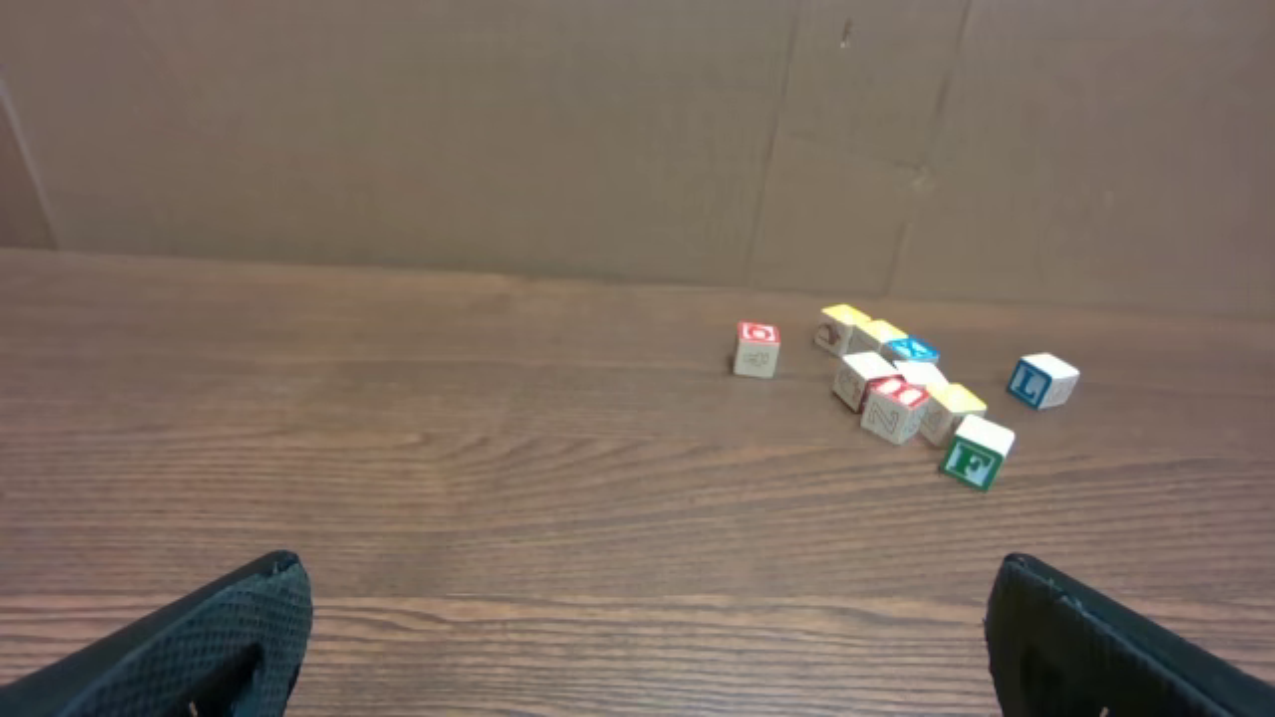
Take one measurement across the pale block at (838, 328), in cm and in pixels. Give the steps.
Actual span ≈ 4.0 cm
Edge pixels: (826, 349), (851, 307)
Span in pixels = √((851 − 826)² + (349 − 307)²) = 49 px
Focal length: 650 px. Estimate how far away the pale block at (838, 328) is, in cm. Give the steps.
Distance = focal length × actual span / span in pixels = 650 × 4.0 / 49 = 53.1 cm
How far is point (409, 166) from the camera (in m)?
0.56
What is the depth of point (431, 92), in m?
0.53
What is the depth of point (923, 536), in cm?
35.1
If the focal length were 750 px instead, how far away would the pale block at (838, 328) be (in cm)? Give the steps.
Distance = focal length × actual span / span in pixels = 750 × 4.0 / 49 = 61.2 cm
